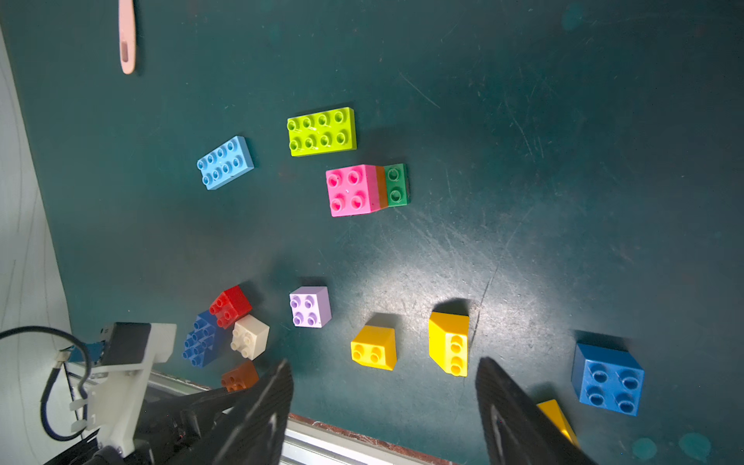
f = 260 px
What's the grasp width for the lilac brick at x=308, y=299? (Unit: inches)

The lilac brick at x=308, y=299: about 1.4 in.

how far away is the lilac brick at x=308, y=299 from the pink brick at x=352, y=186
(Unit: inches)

I get 4.7 in.

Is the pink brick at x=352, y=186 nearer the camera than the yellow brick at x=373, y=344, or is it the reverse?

The closer one is the pink brick.

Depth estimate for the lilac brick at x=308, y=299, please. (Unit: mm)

Maybe 247 mm.

